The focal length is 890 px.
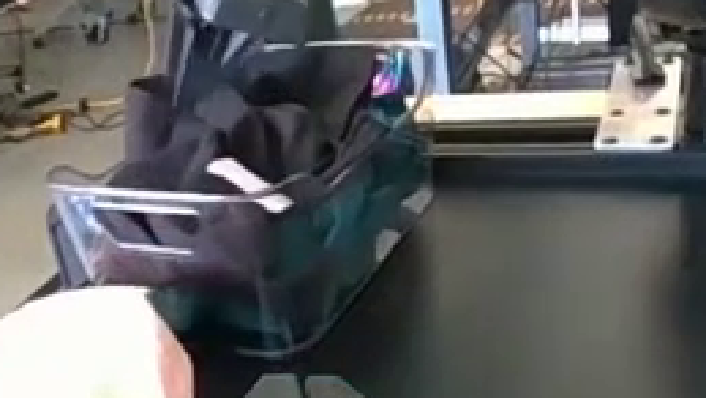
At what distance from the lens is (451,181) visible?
67.2 centimetres

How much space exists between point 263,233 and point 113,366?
9.9 cm

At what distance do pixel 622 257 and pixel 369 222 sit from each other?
149mm

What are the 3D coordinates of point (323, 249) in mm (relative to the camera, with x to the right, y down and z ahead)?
(-18, 28, 478)

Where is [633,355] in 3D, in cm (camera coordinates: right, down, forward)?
(13.6, 7.8, 45.2)

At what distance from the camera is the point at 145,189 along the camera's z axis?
474mm

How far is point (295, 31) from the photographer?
43.9 centimetres

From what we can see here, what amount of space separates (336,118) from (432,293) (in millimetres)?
120

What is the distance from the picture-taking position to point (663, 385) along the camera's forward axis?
0.43 metres

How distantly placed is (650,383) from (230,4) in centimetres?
26.7

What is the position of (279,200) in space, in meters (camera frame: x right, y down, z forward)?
(-0.037, 0.001, 0.434)

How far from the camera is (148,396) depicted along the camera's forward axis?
397 millimetres

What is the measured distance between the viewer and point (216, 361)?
490 mm

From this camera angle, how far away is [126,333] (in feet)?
1.36

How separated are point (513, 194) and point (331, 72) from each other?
0.15 m

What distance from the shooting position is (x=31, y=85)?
15.183 ft

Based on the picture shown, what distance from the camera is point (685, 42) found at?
0.61 m
